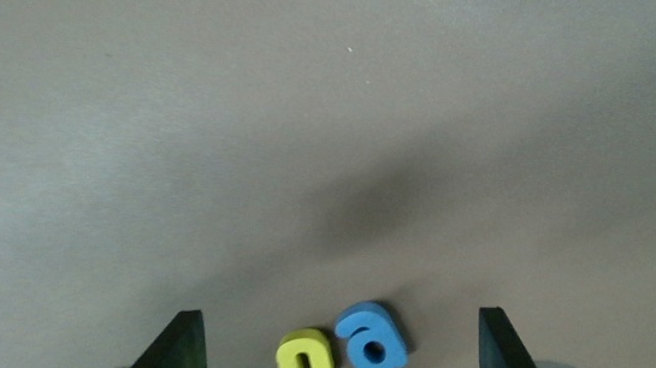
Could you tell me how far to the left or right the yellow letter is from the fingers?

left by 18 mm

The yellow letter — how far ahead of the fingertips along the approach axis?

38 mm

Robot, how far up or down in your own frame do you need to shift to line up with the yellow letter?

down by 32 mm

